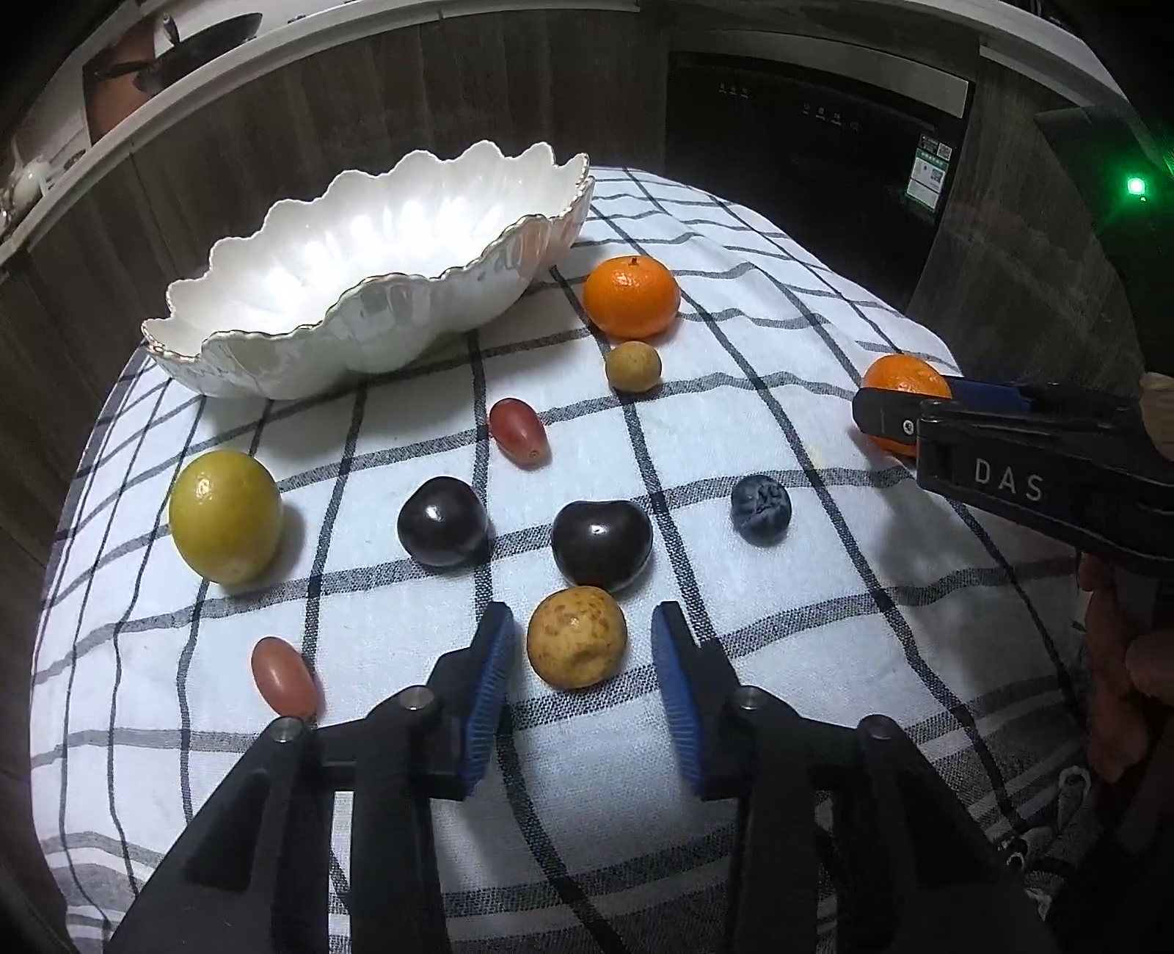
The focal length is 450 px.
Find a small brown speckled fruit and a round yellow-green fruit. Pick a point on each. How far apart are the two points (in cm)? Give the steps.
Small brown speckled fruit: pixel (577, 637), depth ~ 10.5 cm
Round yellow-green fruit: pixel (226, 501), depth ~ 11.3 cm
Offset across the image ~ 11.8 cm
Depth offset = 11.3 - 10.5 = 0.8 cm
Straight-line distance = sqrt(offset across the image**2 + depth offset**2) = sqrt(11.8**2 + 0.8**2) = 11.8 cm
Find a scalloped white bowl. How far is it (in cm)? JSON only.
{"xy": [315, 269], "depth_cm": 27.0}
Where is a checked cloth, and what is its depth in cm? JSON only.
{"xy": [915, 607], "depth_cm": 11.8}
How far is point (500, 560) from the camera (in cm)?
14.1
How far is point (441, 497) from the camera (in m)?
0.130
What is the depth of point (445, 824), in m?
0.093
